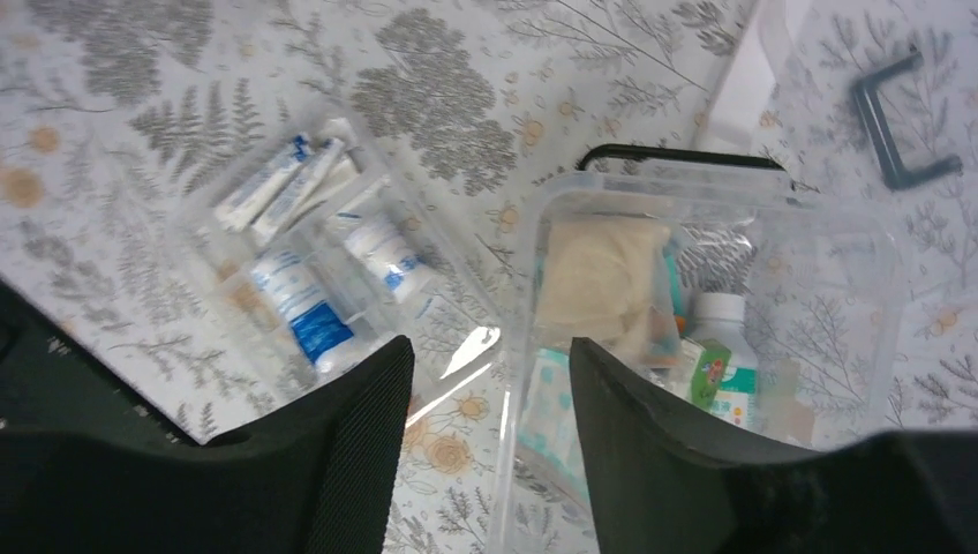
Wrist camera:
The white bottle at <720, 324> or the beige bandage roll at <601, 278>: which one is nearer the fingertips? the beige bandage roll
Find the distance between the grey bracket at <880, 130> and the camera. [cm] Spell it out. thirty-one centimetres
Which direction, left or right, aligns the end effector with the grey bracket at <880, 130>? right
